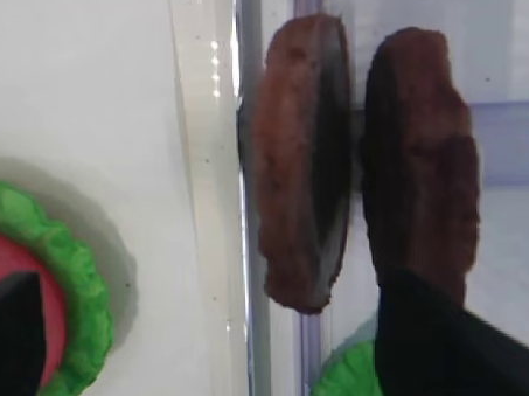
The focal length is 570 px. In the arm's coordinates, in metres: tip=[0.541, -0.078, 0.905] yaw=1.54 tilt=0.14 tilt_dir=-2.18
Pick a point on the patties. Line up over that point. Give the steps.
Patties: pixel (301, 175)
Going straight down, the gripper lands at: (241, 167)
Error right in the image ≈ 0.019 m
Error up in the image ≈ 0.022 m
Image right, in the arm's axes = (cos(yaw), sin(yaw)) = (cos(1.54), sin(1.54)) = (0.031, 1.000)
Image up, in the arm's axes = (-sin(yaw), cos(yaw)) = (-1.000, 0.031)
Move = error right × image right + error up × image up = 0.019 × (0.031, 1.000) + 0.022 × (-1.000, 0.031) = (-0.021, 0.020) m
Goal = tip + move = (0.541, -0.078) + (-0.021, 0.020) = (0.520, -0.058) m
Length of the move = √((-0.021)² + 0.020²) = 0.029 m
Lined up before the move (within 0.02 m)? 0.029 ≥ 0.02, so no
